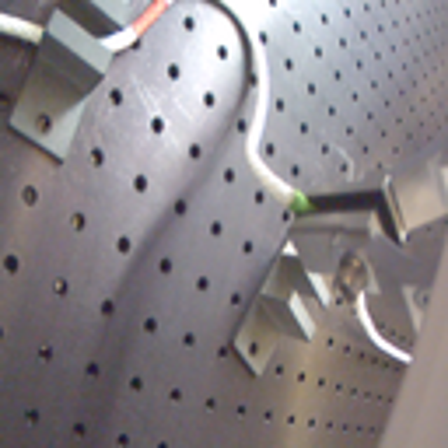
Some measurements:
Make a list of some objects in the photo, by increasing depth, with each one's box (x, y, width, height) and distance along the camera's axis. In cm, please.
1. white cable: [0, 14, 42, 32]; 13.6 cm
2. gray metal bracket: [10, 10, 102, 151]; 14.6 cm
3. white cable: [102, 28, 34, 24]; 16.5 cm
4. gray metal bracket: [234, 245, 95, 129]; 22.0 cm

